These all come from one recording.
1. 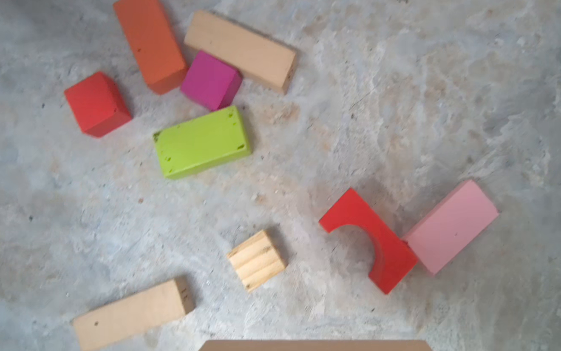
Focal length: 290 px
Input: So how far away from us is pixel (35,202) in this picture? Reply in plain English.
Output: Maybe 23.5 cm.
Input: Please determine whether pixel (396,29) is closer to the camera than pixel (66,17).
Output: yes
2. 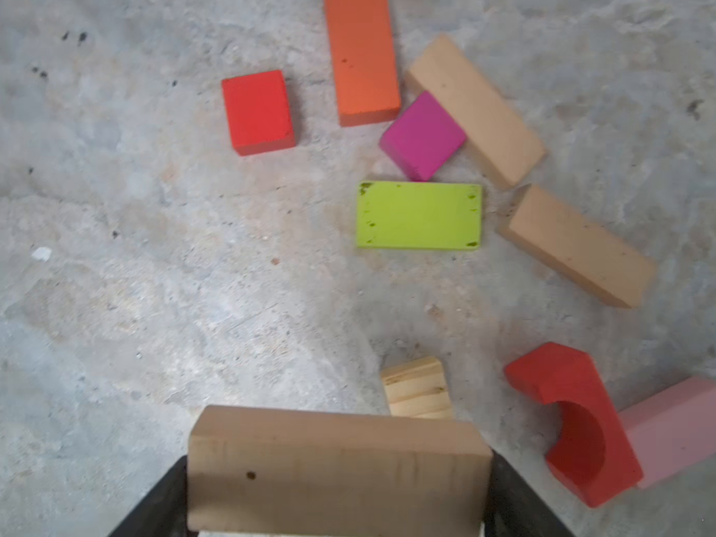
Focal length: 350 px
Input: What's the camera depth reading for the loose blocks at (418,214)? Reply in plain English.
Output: Its depth is about 17.2 cm.
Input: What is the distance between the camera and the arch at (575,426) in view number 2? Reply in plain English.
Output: Looks like 18.1 cm.
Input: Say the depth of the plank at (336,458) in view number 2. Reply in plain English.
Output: 8.4 cm.
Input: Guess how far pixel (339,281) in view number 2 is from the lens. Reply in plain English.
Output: Somewhere near 18.3 cm.
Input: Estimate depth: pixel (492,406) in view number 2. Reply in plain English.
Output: Estimated at 19.0 cm.
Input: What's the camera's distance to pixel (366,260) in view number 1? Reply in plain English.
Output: 19.4 cm or so.
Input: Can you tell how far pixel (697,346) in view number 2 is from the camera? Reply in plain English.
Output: 20.1 cm from the camera.
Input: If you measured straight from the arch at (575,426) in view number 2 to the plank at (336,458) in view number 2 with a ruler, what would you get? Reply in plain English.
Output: Approximately 15.4 cm.
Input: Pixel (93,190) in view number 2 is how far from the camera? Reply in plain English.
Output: I'd say 17.1 cm.
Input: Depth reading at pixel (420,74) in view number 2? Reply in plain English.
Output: Estimated at 17.3 cm.
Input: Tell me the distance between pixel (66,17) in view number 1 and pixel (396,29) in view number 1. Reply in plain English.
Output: About 24.5 cm.
